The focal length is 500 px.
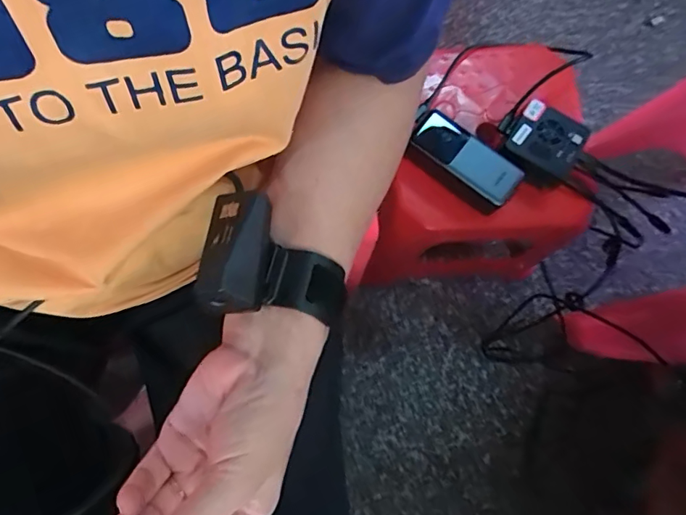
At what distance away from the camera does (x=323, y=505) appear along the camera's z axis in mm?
398

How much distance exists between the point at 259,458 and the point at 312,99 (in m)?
0.212

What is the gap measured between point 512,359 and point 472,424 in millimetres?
144

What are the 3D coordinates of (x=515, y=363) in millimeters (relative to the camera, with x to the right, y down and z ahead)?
(320, 195, 991)

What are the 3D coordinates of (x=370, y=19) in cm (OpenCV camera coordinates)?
(1.5, -13.3, 27.4)

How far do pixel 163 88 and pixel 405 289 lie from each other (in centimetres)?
78.2

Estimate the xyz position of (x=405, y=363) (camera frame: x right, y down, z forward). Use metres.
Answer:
(0.111, 0.191, 0.941)

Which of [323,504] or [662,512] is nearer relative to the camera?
[323,504]

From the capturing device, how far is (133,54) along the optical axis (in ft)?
0.693

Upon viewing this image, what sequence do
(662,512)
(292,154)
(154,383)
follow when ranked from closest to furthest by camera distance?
(292,154) → (154,383) → (662,512)

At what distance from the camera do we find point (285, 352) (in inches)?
11.46

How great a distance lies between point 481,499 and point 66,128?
91.3 cm

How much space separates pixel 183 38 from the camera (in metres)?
0.211

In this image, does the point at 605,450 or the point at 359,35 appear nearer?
the point at 359,35

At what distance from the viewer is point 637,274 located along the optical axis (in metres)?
1.171

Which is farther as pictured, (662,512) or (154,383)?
(662,512)

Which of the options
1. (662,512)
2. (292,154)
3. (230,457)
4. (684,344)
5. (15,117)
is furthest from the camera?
(662,512)

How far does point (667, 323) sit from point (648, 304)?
35mm

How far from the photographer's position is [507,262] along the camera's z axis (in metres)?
0.955

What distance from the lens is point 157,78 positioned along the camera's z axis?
0.225 metres

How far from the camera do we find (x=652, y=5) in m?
1.448

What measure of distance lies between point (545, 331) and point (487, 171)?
49.2 centimetres

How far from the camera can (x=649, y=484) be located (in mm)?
912
